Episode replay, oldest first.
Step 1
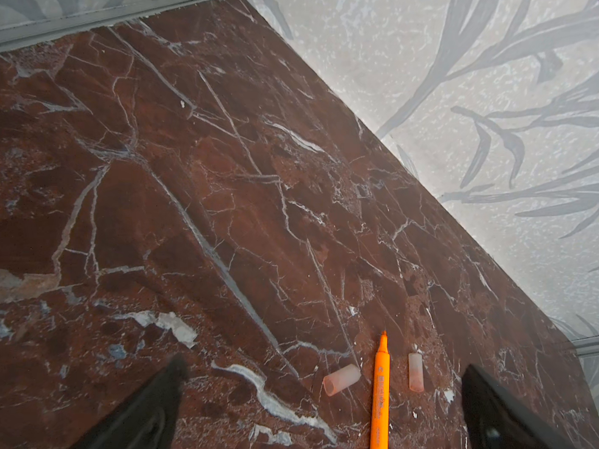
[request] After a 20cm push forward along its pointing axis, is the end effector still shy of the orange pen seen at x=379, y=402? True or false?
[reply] False.
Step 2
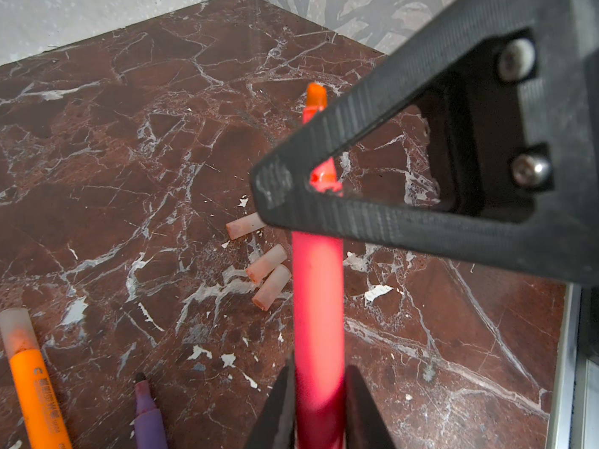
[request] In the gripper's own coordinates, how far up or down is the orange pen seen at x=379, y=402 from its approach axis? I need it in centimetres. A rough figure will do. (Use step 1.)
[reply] 19 down
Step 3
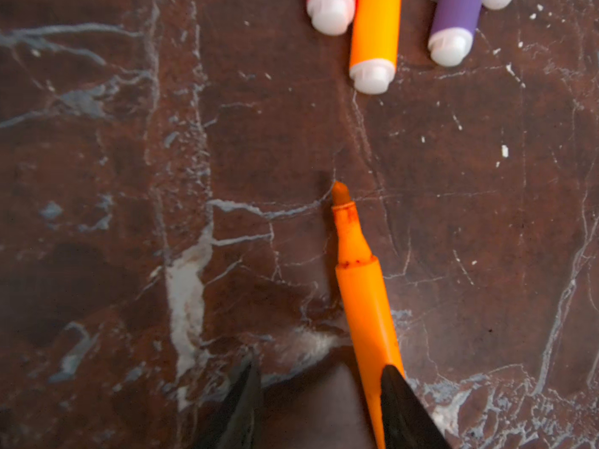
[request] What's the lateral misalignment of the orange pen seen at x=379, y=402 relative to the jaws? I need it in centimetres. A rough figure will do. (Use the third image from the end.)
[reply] 6 right
